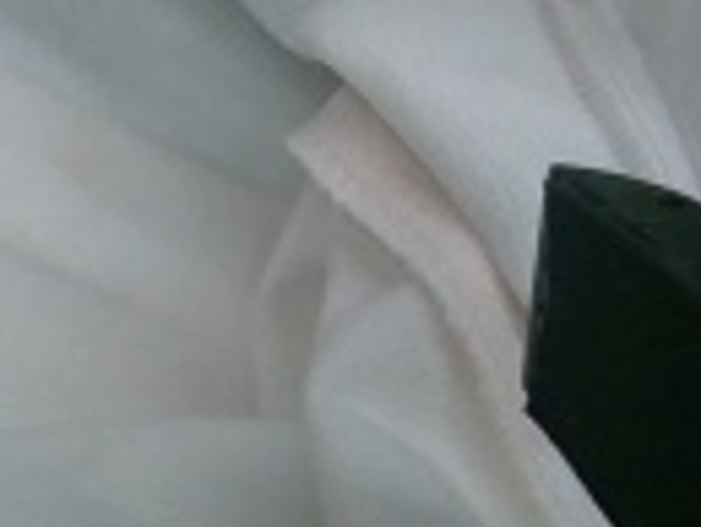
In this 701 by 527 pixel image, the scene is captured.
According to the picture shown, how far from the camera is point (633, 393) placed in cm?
9.3

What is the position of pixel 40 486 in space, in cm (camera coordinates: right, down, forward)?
(-4.2, 3.0, 15.8)

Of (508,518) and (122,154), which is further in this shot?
(122,154)

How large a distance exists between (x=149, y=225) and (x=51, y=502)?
78mm

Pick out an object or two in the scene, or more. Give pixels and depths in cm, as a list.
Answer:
- white cloth bag [51,312]: 21.2 cm

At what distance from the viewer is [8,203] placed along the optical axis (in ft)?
0.718

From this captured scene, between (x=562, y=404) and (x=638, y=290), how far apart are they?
0.015 meters

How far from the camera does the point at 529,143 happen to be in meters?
0.161

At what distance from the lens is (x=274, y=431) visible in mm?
167

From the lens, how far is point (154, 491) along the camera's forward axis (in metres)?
0.158

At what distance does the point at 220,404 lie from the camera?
0.213 m

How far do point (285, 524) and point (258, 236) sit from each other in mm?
81

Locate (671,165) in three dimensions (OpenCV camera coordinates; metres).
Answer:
(0.038, -0.012, 0.155)

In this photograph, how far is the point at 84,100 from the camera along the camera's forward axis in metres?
0.231

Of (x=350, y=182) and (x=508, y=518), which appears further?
(x=350, y=182)

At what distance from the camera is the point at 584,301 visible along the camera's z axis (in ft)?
0.322

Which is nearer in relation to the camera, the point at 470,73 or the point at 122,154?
the point at 470,73

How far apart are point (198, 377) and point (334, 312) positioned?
0.054 meters
